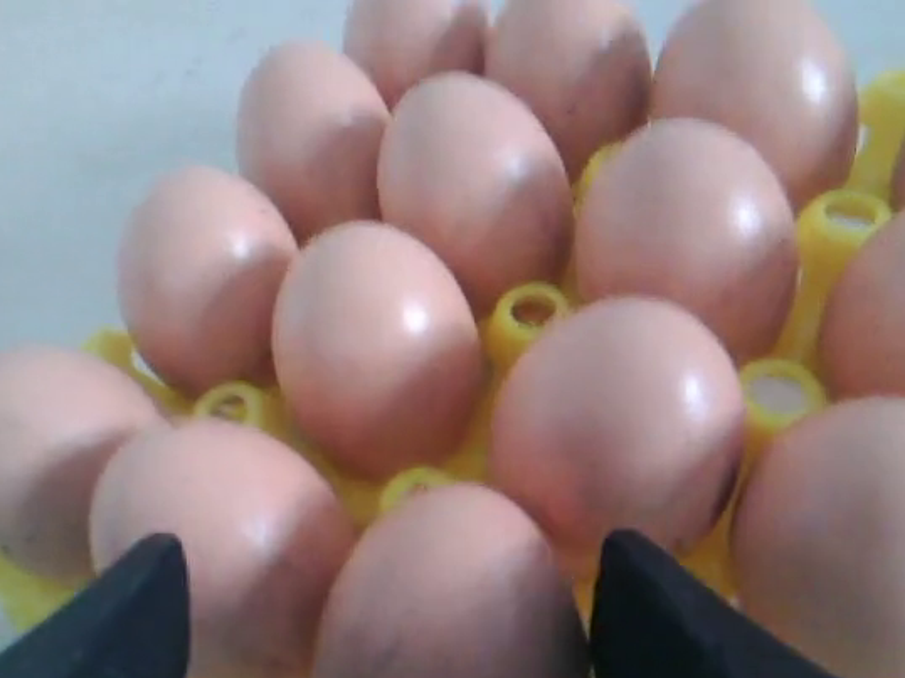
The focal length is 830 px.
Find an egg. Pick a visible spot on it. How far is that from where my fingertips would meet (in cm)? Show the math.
Where the fingertips would meet: at (390, 587), depth ≈ 12.0 cm
Egg: at (448, 673), depth ≈ 10.6 cm
Forward = object depth - fingertip depth = 10.6 - 12.0 = -1.4 cm
Right of the fingertips ≈ 0.7 cm
Down from the fingertips ≈ 0.7 cm
Straight-line distance = √(forward² + right² + down²) = √((-1.4)² + 0.7² + 0.7²) = 1.7 cm
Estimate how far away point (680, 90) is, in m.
0.17
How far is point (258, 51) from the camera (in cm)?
33.9
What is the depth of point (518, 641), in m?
0.11
